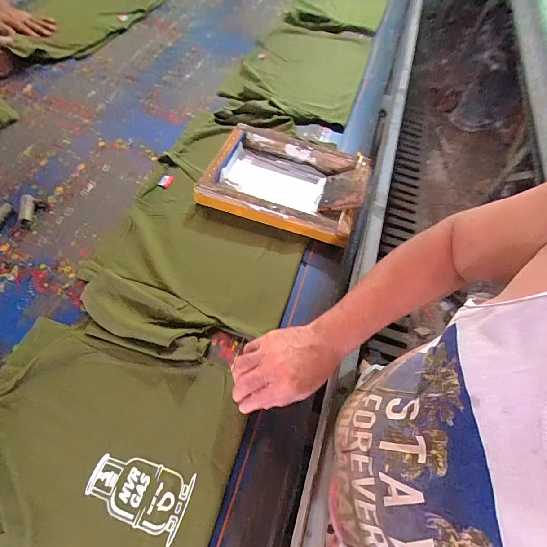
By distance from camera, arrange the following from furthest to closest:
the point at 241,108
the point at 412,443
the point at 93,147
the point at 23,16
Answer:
the point at 23,16 → the point at 241,108 → the point at 93,147 → the point at 412,443

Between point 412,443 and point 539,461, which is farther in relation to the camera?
point 412,443

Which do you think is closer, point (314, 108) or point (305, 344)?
point (305, 344)

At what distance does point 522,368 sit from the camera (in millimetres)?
228

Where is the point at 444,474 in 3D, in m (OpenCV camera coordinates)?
(0.139, 0.164, 0.259)

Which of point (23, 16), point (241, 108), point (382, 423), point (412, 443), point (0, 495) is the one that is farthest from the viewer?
point (23, 16)

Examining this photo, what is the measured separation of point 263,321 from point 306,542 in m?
0.296

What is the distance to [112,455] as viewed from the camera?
1.382 ft

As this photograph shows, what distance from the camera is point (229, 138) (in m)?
0.707

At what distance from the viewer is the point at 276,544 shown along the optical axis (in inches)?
15.64

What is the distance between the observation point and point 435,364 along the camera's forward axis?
30.8 centimetres

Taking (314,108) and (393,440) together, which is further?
(314,108)

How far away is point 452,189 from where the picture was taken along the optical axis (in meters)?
2.117

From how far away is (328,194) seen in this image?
642 mm

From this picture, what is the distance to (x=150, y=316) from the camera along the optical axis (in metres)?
0.498

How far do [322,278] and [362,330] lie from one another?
17.2 cm

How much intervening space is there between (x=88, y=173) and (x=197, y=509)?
645 millimetres

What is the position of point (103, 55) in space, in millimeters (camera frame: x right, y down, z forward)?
(-472, -607, 887)

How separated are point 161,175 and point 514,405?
0.681 metres

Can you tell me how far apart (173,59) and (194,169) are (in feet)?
1.520

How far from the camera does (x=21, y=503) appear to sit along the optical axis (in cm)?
39.0

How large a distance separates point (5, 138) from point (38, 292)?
16.14 inches

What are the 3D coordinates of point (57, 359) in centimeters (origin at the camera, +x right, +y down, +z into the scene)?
(-31.8, 12.7, 46.9)
